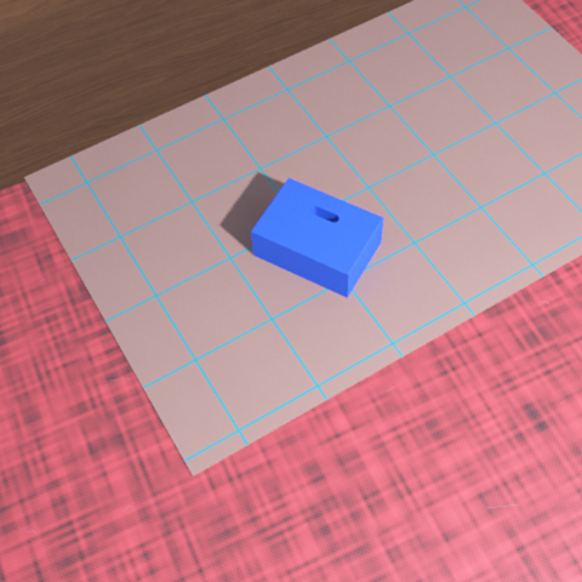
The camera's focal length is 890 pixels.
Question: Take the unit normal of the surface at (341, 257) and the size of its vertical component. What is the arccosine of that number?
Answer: 0 deg.

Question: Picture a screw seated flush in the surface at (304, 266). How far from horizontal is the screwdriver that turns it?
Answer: 0 deg.

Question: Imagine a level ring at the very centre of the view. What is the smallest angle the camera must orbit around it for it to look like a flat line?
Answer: 59 deg.

